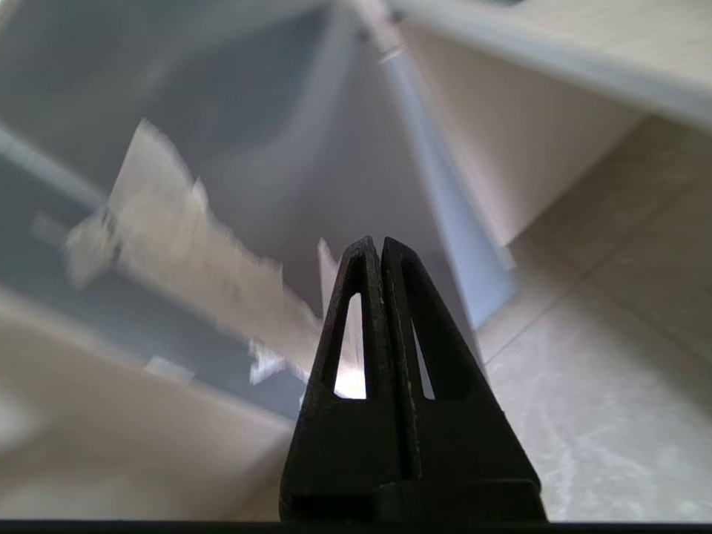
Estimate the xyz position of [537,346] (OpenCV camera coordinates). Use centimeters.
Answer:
(44.3, 19.5, 119.5)

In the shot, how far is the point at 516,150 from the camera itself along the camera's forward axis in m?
1.053

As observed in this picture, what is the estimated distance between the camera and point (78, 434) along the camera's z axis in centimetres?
91.7

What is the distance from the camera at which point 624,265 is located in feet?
3.894

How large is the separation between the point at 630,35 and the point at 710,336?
859 mm

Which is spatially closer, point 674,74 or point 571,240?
point 674,74

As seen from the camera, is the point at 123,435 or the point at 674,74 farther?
the point at 123,435

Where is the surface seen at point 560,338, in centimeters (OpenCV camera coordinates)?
(49.2, 17.2, 117.8)

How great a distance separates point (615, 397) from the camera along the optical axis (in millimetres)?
1062

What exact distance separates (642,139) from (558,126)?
406mm

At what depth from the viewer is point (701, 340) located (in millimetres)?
1036

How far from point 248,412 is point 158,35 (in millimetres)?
835

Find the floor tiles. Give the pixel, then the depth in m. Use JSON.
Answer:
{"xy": [664, 355], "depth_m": 1.057}

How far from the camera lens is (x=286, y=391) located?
0.951 m

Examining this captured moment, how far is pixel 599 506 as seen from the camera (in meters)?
0.982

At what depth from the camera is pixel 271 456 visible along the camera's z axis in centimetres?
130.0

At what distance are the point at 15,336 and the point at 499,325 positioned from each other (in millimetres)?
1054

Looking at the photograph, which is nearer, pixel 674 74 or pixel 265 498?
pixel 674 74
